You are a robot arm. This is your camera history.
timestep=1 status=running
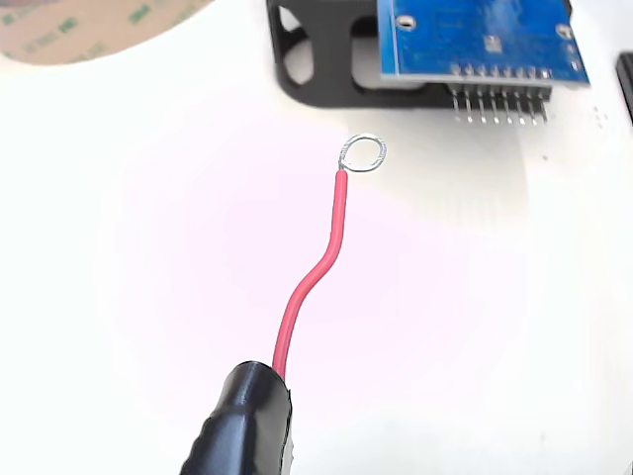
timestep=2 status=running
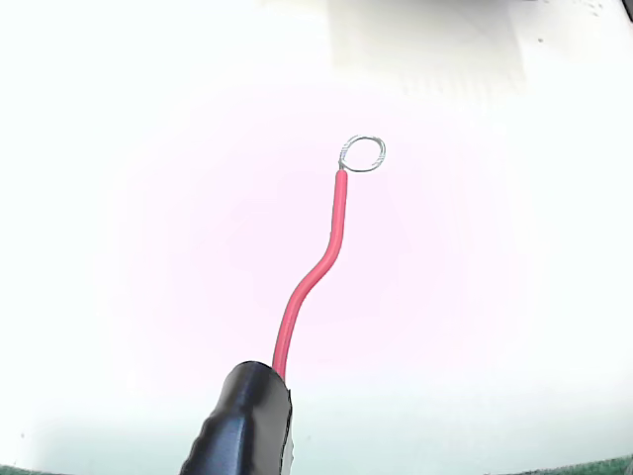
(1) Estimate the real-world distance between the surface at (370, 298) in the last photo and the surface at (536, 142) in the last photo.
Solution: 0.097 m.
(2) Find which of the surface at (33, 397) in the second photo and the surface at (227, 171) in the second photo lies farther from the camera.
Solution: The surface at (227, 171) in the second photo.
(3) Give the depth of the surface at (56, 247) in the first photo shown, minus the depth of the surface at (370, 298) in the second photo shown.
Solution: 0.071 m.
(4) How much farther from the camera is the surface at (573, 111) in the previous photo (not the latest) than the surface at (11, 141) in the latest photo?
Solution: 0.063 m.
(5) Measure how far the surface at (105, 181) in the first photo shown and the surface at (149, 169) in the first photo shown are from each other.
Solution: 0.025 m.
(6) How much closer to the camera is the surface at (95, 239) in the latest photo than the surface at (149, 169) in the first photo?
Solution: 0.082 m.
